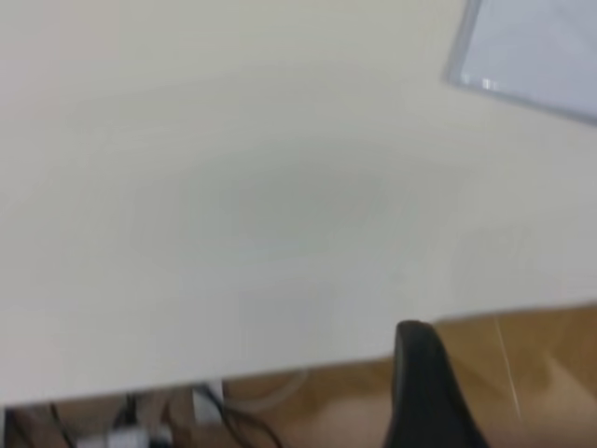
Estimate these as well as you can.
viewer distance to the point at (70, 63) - 19.5 inches
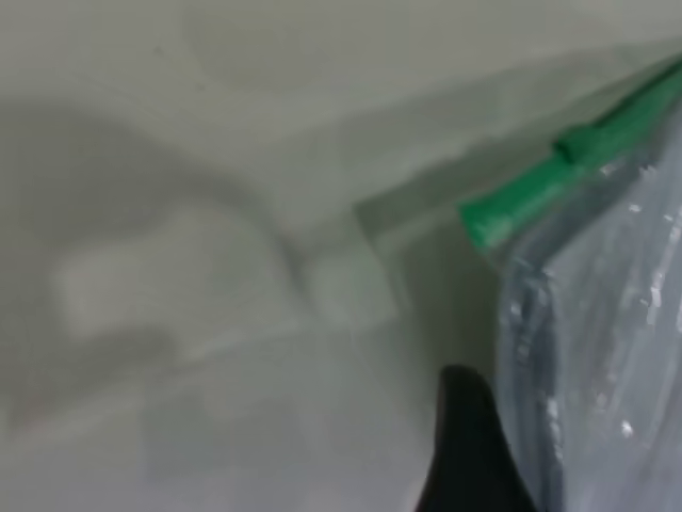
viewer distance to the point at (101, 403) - 4.7 inches
